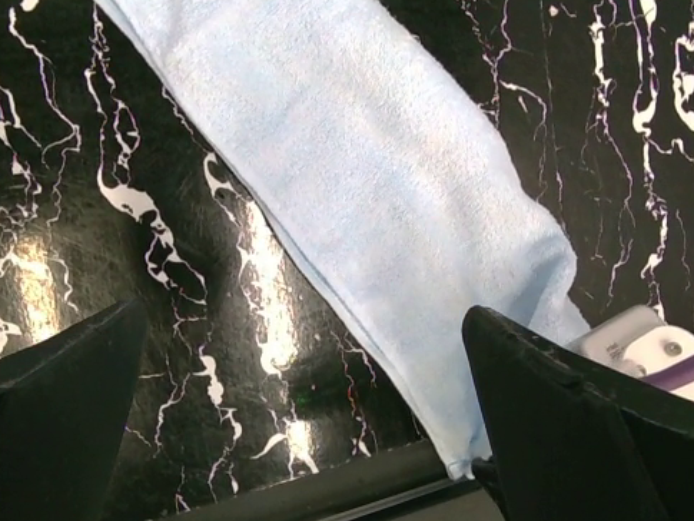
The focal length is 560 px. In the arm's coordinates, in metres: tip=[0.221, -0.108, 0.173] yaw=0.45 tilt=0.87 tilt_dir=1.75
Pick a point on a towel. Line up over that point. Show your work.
Towel: at (378, 173)
Going straight down, the gripper lands at: (219, 267)
Offset right in the picture ≈ 0.090 m
Offset up in the picture ≈ 0.054 m
Picture right, in the arm's axes = (cos(yaw), sin(yaw)) = (cos(0.45), sin(0.45)) = (0.900, 0.435)
Picture up, in the arm's axes = (-sin(yaw), cos(yaw)) = (-0.435, 0.900)
Move = offset right × picture right + offset up × picture up = 0.090 × (0.900, 0.435) + 0.054 × (-0.435, 0.900) = (0.058, 0.088) m
Goal = tip + move = (0.221, -0.108) + (0.058, 0.088) = (0.279, -0.020) m
Length of the move = √(0.058² + 0.088²) = 0.105 m
Lined up before moving (within 0.02 m)? 0.105 ≥ 0.02, so no
